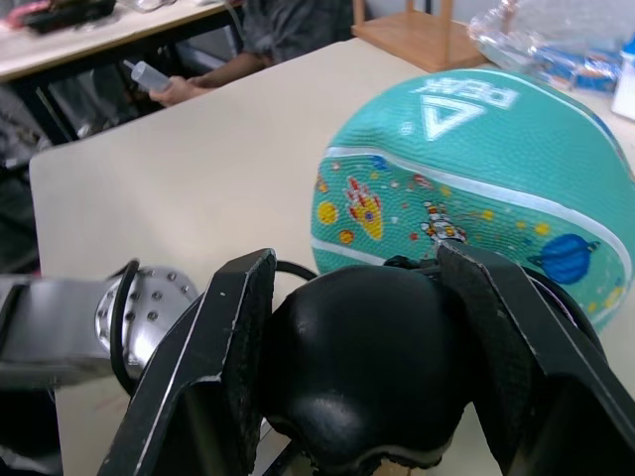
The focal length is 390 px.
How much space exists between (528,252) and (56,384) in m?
0.263

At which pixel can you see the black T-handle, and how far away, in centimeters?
(362, 368), 6.8 centimeters

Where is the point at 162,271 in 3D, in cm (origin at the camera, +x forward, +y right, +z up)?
(24.3, -9.9, -2.3)

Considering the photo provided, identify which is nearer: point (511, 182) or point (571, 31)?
point (511, 182)

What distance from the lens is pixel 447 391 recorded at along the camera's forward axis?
6.8cm

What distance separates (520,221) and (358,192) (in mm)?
80

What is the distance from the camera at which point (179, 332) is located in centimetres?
6.5

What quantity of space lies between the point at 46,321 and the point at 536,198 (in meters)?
0.261

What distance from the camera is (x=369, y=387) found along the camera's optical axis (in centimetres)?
6.6

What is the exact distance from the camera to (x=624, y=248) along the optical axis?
6.69 inches

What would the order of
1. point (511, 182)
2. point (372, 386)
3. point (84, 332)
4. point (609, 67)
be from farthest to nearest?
1. point (609, 67)
2. point (84, 332)
3. point (511, 182)
4. point (372, 386)

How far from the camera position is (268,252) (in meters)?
0.095

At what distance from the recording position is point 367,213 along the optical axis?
0.685 ft

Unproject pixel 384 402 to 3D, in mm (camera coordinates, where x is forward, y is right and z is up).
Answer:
(66, 11, -28)

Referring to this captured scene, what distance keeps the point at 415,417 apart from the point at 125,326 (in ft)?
0.640

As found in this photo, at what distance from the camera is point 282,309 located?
84 millimetres

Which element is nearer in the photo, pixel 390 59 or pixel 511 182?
pixel 511 182

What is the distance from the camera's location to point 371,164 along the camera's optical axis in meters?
0.195
